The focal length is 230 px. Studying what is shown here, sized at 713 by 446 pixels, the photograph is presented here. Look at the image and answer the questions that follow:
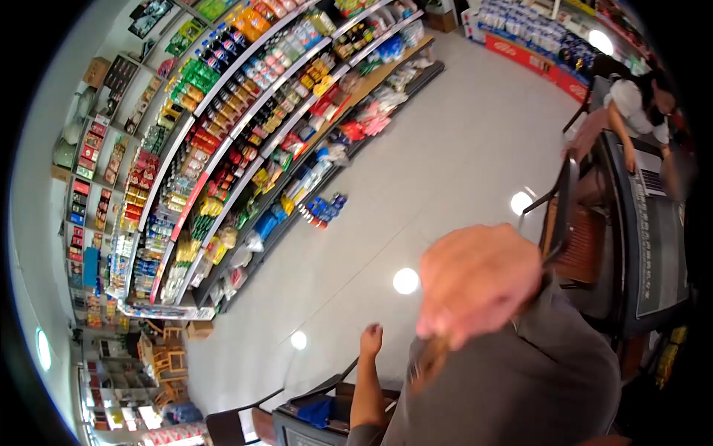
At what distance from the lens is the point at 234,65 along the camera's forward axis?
0.83m

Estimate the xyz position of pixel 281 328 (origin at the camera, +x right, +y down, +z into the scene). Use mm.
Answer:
(-705, 932, 1941)

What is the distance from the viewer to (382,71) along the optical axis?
146.0cm

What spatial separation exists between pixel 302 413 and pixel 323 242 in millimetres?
1325

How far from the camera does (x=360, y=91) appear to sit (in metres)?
1.51

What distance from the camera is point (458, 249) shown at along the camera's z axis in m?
0.14

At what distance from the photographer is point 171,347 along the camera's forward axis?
2095mm

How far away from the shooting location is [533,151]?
143.4 centimetres

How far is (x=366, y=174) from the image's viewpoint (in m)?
1.87

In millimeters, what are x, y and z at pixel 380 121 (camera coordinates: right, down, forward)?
(201, -853, 1648)

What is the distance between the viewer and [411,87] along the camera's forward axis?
167.1cm

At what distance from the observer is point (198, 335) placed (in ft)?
6.58

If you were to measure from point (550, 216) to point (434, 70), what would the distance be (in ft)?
5.45

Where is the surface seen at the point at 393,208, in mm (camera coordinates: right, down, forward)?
(329, -187, 1944)
